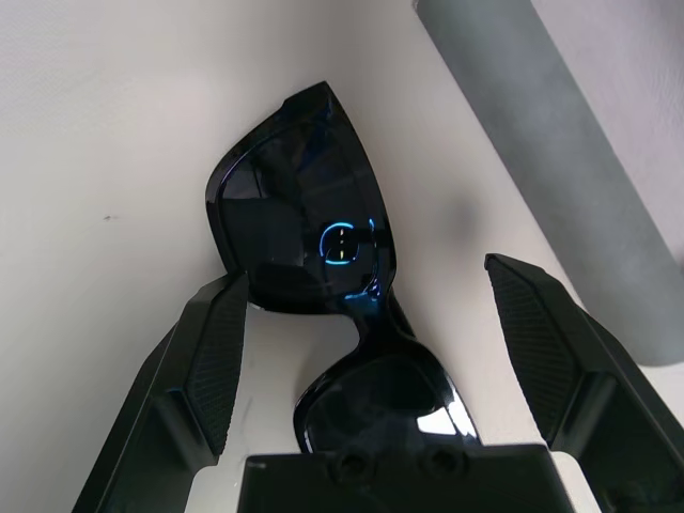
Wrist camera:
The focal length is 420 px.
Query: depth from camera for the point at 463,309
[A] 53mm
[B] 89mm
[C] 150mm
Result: [C] 150mm
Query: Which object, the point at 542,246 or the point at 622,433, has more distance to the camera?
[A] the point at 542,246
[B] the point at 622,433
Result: [A] the point at 542,246
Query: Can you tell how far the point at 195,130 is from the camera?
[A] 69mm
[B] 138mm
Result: [B] 138mm
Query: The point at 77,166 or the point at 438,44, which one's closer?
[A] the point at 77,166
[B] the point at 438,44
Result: [A] the point at 77,166
